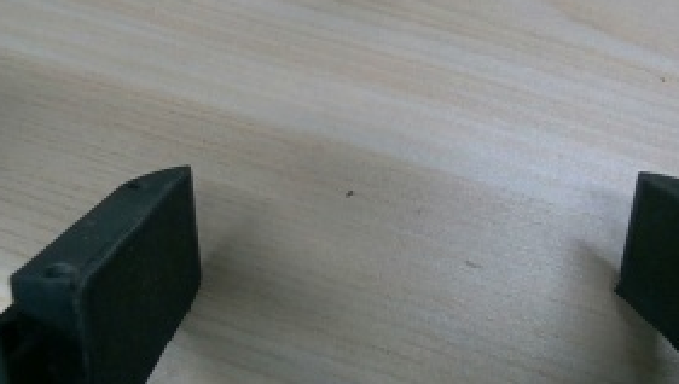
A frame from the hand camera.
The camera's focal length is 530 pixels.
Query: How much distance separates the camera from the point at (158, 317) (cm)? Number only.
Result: 7.6
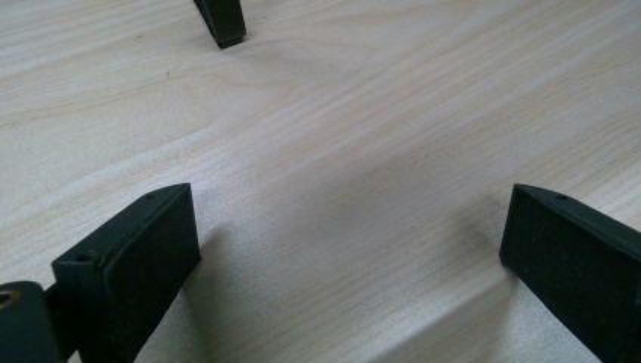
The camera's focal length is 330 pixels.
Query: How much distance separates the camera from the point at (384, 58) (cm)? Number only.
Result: 13.5
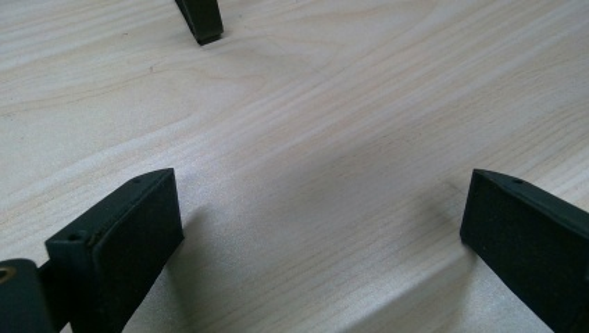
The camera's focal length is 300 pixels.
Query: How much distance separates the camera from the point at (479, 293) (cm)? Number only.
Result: 9.2
